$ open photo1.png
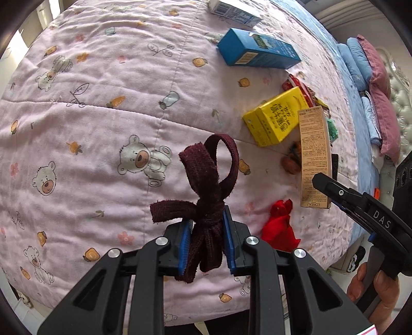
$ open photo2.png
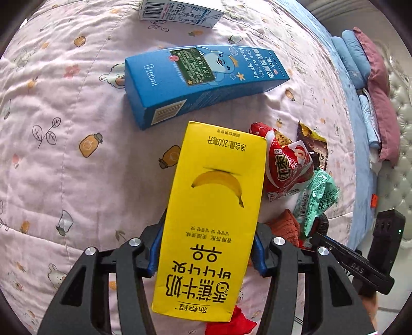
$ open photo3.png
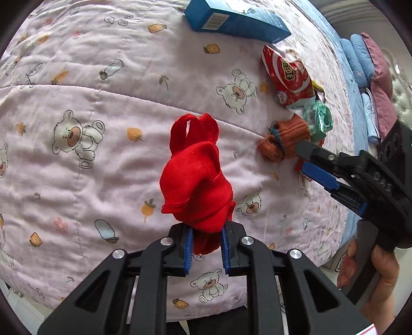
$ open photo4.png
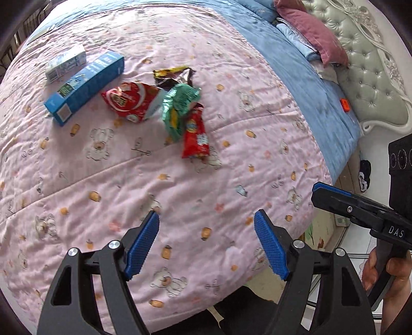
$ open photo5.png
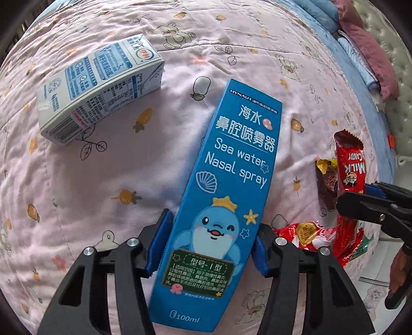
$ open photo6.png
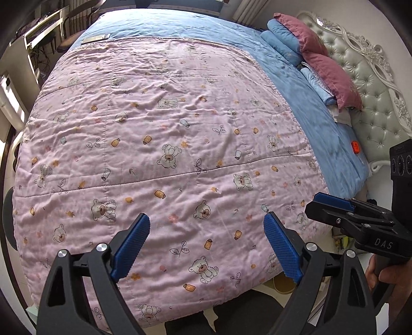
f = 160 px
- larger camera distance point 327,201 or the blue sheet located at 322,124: The blue sheet located at 322,124.
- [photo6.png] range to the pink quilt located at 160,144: 345 millimeters.
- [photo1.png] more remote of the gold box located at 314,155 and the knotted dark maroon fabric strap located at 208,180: The gold box.
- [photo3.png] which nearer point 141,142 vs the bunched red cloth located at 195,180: The bunched red cloth located at 195,180.
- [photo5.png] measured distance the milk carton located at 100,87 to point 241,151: 105 millimeters.
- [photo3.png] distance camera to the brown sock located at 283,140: 175 millimeters.
